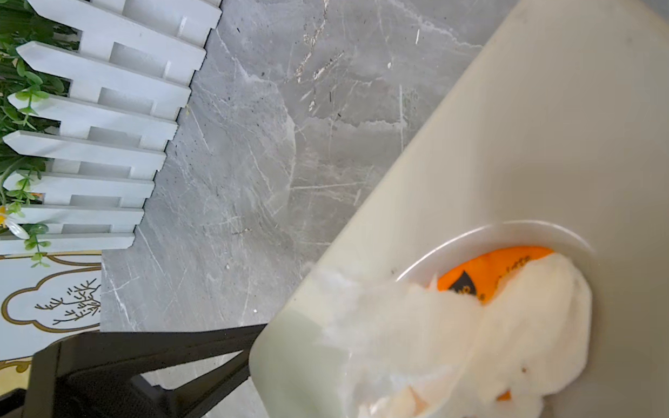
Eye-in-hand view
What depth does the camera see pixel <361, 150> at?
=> 24.5 centimetres
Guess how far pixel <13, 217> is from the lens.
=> 38.6 centimetres
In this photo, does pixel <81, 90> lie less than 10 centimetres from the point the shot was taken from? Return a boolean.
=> false
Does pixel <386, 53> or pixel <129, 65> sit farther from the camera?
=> pixel <129, 65>
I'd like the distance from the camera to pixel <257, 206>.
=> 31.4 centimetres
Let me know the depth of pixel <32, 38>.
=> 31.0 centimetres
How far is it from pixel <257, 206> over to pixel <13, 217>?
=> 24.6 centimetres
